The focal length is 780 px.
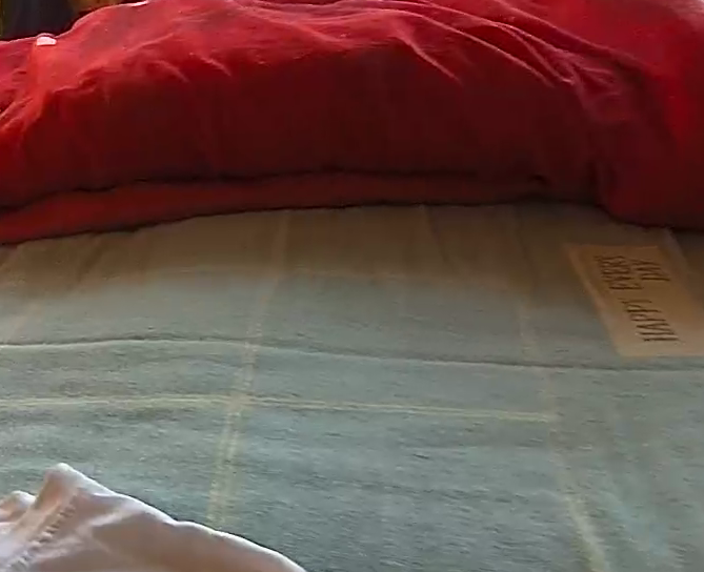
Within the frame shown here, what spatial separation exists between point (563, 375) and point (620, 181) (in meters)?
0.23

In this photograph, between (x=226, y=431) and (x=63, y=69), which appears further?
(x=63, y=69)

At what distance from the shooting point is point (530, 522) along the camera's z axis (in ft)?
1.03

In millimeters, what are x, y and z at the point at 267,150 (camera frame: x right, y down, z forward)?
(-63, -105, 596)

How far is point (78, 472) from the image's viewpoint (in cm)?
31.3

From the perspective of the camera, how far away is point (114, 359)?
42.3 centimetres

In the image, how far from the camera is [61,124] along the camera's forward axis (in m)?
0.59

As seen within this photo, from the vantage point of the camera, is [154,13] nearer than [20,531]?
No

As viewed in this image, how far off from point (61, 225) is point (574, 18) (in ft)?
1.68

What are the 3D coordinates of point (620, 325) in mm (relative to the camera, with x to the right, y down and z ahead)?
(165, 19, 467)

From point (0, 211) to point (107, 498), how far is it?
0.40m

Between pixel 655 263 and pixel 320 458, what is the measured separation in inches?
12.77

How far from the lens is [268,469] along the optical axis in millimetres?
339

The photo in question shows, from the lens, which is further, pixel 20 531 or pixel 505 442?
pixel 505 442

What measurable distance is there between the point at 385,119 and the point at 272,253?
0.14 m

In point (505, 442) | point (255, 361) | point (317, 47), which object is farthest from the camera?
point (317, 47)

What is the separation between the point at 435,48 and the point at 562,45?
158mm

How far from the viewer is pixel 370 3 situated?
0.75m

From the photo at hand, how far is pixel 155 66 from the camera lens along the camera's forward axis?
598mm

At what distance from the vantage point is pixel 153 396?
1.280 feet

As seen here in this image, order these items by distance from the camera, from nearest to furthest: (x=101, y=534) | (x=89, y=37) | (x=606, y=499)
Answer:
(x=101, y=534), (x=606, y=499), (x=89, y=37)

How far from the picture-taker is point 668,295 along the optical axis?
0.51 meters

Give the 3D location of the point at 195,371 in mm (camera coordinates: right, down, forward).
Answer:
(-83, 44, 410)
